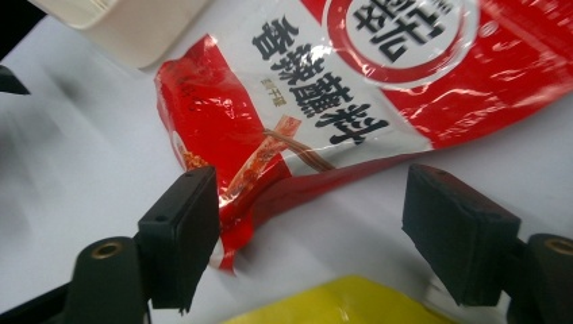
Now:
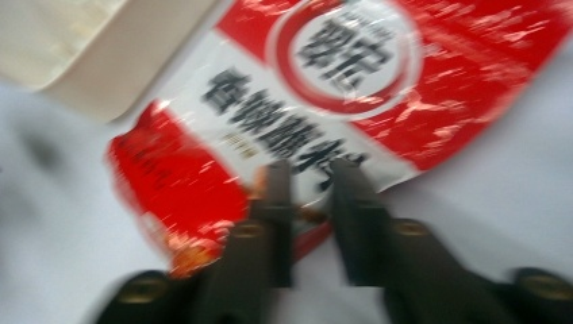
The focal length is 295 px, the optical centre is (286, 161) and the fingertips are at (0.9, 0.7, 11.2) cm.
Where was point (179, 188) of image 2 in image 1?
[208, 116]
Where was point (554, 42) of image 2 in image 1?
out of view
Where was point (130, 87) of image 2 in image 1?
[165, 33]
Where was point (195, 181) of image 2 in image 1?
[224, 114]
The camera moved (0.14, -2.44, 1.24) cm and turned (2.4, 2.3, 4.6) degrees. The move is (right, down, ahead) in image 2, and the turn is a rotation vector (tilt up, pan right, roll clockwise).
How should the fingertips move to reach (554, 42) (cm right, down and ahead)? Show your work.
In image 1: out of view, so can't triangulate
Depth ≈ 9.8 cm
Right of the camera = (x − centre x) × depth ÷ focal length = (554 − 286) × 9.8 ÷ 295 = 8.9 cm
Down from the camera = (y − centre y) × depth ÷ focal length = (42 − 161) × 9.8 ÷ 295 = -4.0 cm
From the fingertips = (right, down, depth) − fingertips = (8.9, -4.0, 9.8) − (0.9, 0.7, 11.2) = (8.0, -4.7, -1.4) cm
If I closed now, would that point be between the fingertips? no
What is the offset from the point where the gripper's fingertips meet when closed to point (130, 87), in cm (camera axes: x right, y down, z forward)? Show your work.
In image 1: (165, 33)
Lens distortion: small
With the camera's turn undone = (165, 33) rotated by (-2.4, -2.3, -4.6) degrees = (144, 56)
Shift in y = 56 − 87 = -31 px
Pixels from centre = 56 − 161 = -105 px
Depth = (focal length × move down − pixels from centre × move ahead) ÷ shift = (295 × (-2.44) − (-105) × 1.24) ÷ (-31) = (-719.8 − (-130.2)) ÷ (-31) = -589.6 ÷ (-31) = 19.0 cm
Right of the camera = (x − centre x) × depth ÷ focal length = (130 − 286) × 19.0 ÷ 295 = -10.0 cm
Down from the camera = (y − centre y) × depth ÷ focal length = (87 − 161) × 19.0 ÷ 295 = -4.8 cm
From the fingertips = (right, down, depth) − fingertips = (-10.0, -4.8, 19.0) − (0.9, 0.7, 11.2) = (-10.9, -5.5, 7.8) cm
If I closed now, would that point be between the fingertips? no
